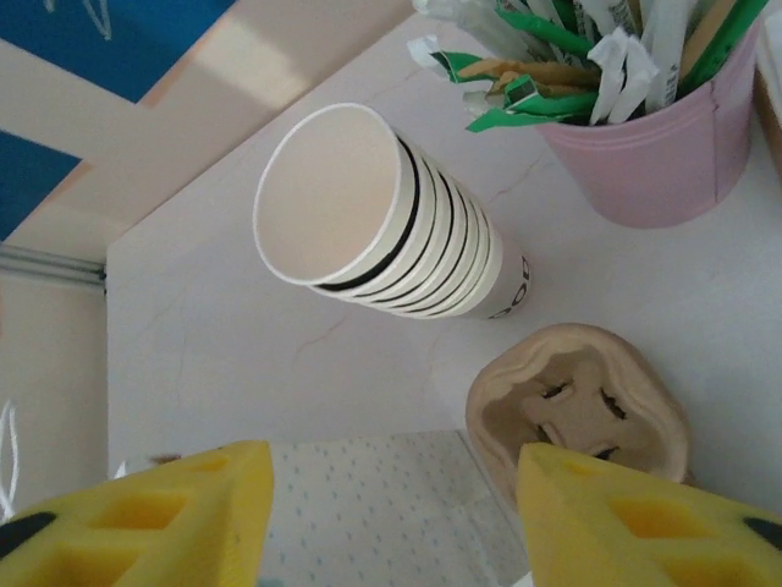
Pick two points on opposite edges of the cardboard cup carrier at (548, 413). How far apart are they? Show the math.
True size ≈ 11.3 cm
Edges: (467, 426), (671, 395)
Size in pixels = √((671 − 467)² + (426 − 395)²) = 206 px
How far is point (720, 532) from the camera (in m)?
0.06
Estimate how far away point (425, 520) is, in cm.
28.6
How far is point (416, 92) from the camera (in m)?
0.47
